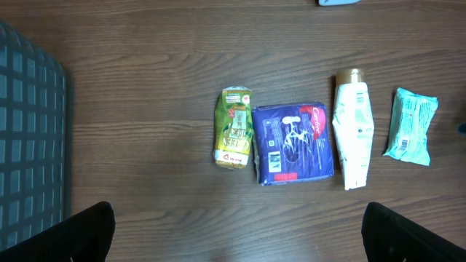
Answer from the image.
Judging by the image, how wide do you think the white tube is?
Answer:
about 6.5 cm
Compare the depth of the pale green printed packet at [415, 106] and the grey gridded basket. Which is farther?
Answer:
the pale green printed packet
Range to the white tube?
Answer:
about 41.3 cm
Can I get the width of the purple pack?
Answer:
about 12.0 cm
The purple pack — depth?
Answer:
about 37.6 cm
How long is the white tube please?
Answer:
about 20.7 cm
